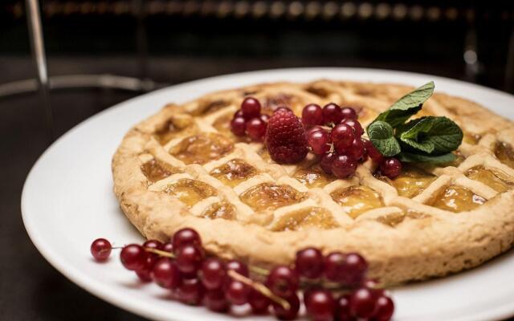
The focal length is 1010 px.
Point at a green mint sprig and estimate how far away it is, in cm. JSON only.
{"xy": [414, 131], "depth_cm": 41.9}
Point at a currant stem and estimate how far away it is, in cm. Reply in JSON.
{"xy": [259, 289], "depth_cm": 34.3}
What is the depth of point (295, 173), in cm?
42.3
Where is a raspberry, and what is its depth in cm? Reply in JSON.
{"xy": [286, 138], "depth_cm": 41.9}
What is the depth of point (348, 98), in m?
0.494
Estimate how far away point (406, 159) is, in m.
0.419
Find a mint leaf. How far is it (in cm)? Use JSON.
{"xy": [431, 135], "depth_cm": 42.5}
